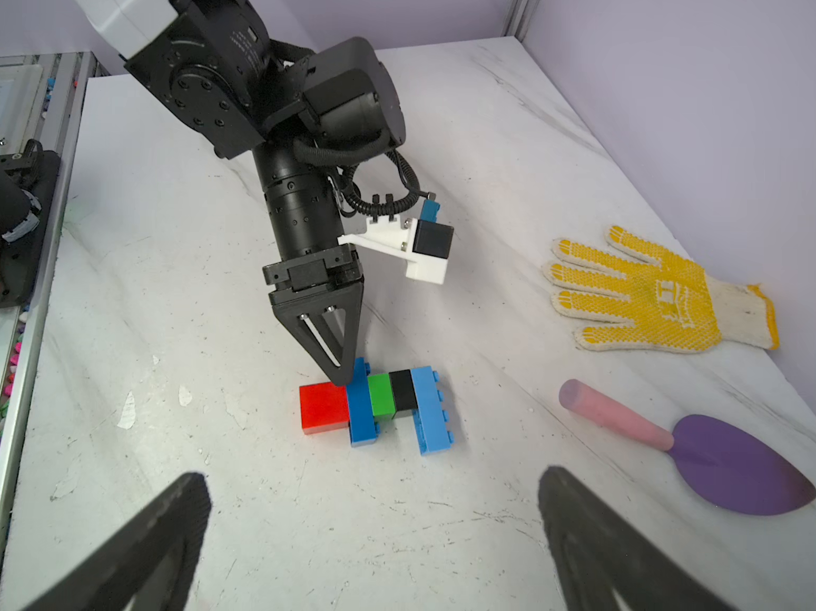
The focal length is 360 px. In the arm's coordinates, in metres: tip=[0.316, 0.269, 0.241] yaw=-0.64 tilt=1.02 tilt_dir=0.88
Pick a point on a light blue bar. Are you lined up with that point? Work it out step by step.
Light blue bar: at (432, 411)
Going straight down, the gripper lands at: (345, 513)
Gap right in the image ≈ 0.066 m
Gap up in the image ≈ 0.068 m
Image right, in the arm's axes = (cos(yaw), sin(yaw)) = (cos(-0.64), sin(-0.64)) = (0.802, -0.597)
Image up, in the arm's axes = (-sin(yaw), cos(yaw)) = (0.597, 0.802)
Move = gap right * image right + gap up * image up = 0.066 * (0.802, -0.597) + 0.068 * (0.597, 0.802) = (0.094, 0.015) m
Goal = tip + move = (0.316, 0.269) + (0.094, 0.015) = (0.410, 0.284) m
Distance to move = sqrt(0.094^2 + 0.015^2) = 0.095 m
Lined up (within 0.02 m)? 0.095 >= 0.02, so no
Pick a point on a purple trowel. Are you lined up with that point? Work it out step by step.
Purple trowel: at (724, 460)
Going straight down, the gripper lands at: (345, 513)
Gap right in the image ≈ 0.329 m
Gap up in the image ≈ 0.042 m
Image right, in the arm's axes = (cos(yaw), sin(yaw)) = (cos(-0.64), sin(-0.64)) = (0.802, -0.597)
Image up, in the arm's axes = (-sin(yaw), cos(yaw)) = (0.597, 0.802)
Move = gap right * image right + gap up * image up = 0.329 * (0.802, -0.597) + 0.042 * (0.597, 0.802) = (0.289, -0.163) m
Goal = tip + move = (0.316, 0.269) + (0.289, -0.163) = (0.605, 0.106) m
Distance to move = sqrt(0.289^2 + (-0.163)^2) = 0.332 m
Lined up (within 0.02 m)? 0.332 >= 0.02, so no
